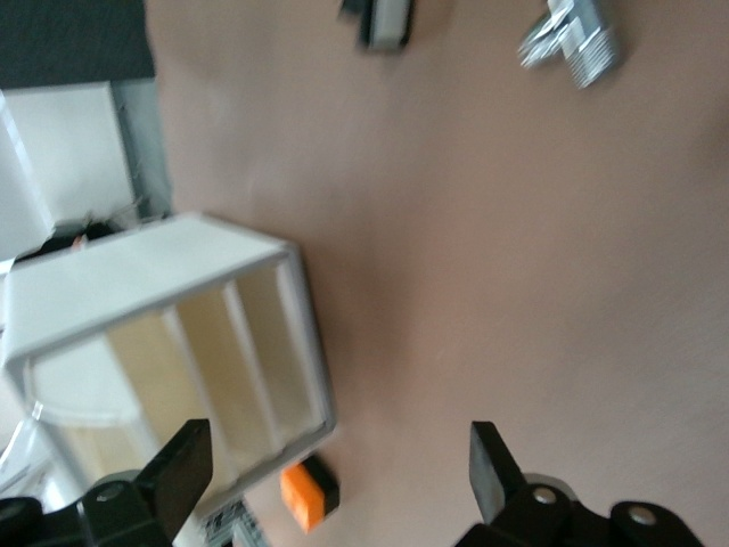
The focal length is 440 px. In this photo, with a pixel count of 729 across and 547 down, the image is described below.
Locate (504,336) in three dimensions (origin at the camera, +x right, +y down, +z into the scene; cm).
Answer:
(9.9, 4.2, 32.1)

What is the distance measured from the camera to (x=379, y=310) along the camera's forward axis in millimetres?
437

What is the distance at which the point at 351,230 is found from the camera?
428 mm

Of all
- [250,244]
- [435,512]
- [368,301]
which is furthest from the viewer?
[250,244]

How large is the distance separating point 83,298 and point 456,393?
39.2cm

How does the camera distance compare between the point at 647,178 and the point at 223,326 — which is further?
the point at 223,326

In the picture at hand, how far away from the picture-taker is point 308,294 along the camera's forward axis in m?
0.548

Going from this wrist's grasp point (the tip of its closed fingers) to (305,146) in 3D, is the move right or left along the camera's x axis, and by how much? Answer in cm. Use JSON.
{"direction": "left", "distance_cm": 5.2}

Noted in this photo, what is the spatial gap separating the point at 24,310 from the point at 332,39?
0.410 m

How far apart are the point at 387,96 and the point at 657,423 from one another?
0.278 meters

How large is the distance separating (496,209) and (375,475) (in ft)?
1.399

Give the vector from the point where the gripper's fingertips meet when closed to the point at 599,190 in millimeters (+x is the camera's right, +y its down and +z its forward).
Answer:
(133, -109, 68)

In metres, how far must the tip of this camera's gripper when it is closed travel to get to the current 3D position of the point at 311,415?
0.474

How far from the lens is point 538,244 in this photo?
0.896ft

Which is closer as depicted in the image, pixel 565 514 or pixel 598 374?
pixel 565 514

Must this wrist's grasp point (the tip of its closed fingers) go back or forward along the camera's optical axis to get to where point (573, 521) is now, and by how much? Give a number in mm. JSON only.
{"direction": "back", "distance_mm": 65}

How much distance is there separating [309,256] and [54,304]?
269mm

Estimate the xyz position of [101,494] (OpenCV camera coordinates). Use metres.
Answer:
(-0.063, 0.051, 0.103)

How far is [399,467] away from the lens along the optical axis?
518 millimetres

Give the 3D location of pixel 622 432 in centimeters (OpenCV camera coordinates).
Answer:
(15.8, 9.5, 27.1)

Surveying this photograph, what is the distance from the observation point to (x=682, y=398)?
236 millimetres

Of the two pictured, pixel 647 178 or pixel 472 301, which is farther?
pixel 472 301

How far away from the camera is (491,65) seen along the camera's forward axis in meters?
0.257

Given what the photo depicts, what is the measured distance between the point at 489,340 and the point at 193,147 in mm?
567

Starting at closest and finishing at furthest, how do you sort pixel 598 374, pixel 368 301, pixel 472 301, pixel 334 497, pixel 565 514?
1. pixel 565 514
2. pixel 598 374
3. pixel 472 301
4. pixel 368 301
5. pixel 334 497

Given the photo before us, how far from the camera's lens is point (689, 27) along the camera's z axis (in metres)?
0.182

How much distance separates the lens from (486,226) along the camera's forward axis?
299mm
